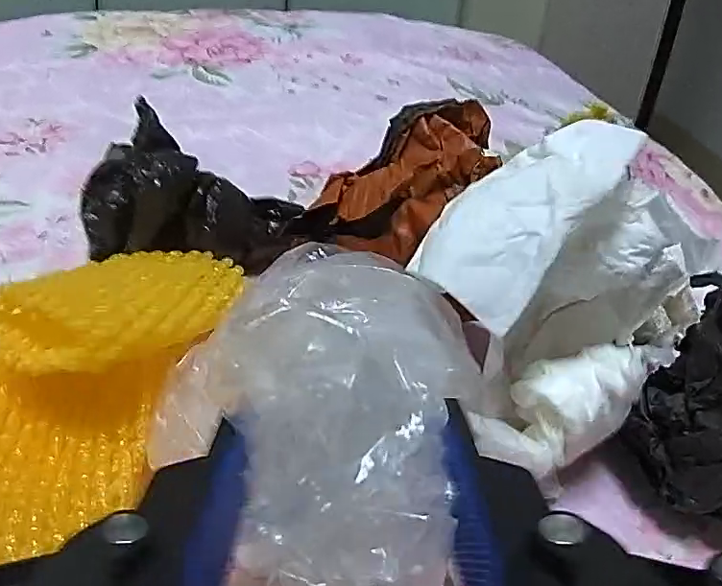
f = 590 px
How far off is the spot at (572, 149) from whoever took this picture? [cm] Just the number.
12.7

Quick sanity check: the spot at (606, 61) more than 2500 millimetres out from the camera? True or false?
False.

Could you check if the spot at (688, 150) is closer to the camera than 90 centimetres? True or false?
False.

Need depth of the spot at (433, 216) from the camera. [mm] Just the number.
161

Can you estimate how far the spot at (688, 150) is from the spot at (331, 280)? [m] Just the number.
2.547

